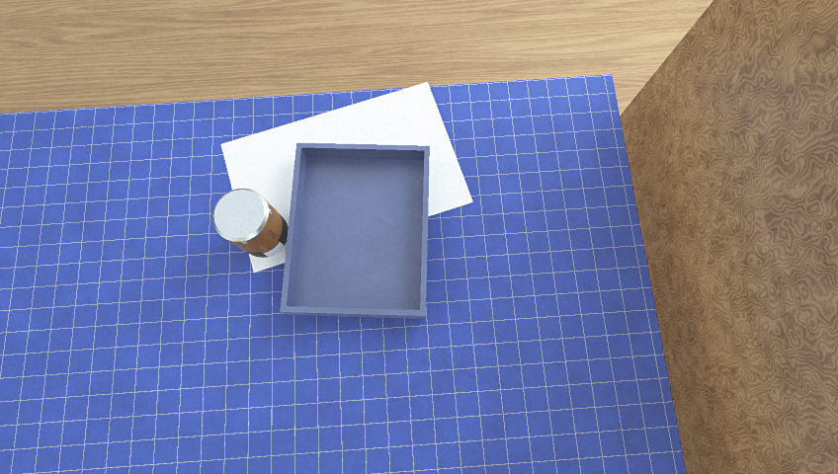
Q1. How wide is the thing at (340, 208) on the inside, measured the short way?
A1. roughly 7.3 in

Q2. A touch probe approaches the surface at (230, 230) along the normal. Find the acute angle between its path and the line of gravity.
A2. roughly 1 degree

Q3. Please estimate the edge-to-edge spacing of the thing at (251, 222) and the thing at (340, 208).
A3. roughly 0.4 in

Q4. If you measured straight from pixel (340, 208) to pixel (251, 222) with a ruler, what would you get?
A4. roughly 5.9 in

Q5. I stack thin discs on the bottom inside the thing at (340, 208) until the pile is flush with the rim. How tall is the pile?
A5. roughly 1.4 in

